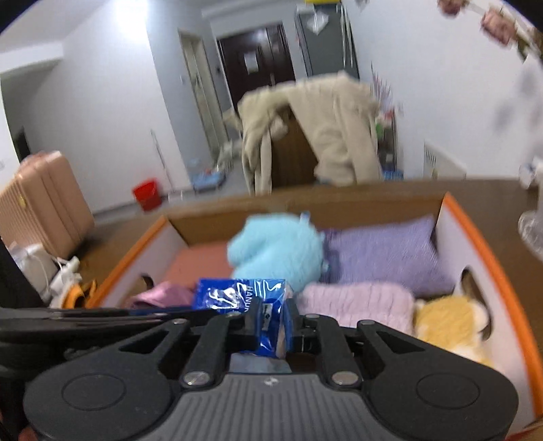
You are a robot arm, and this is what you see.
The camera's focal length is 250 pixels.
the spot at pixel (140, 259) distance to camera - 0.25 metres.
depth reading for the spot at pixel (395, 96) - 1.32 metres.
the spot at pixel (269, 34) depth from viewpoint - 3.15 metres.
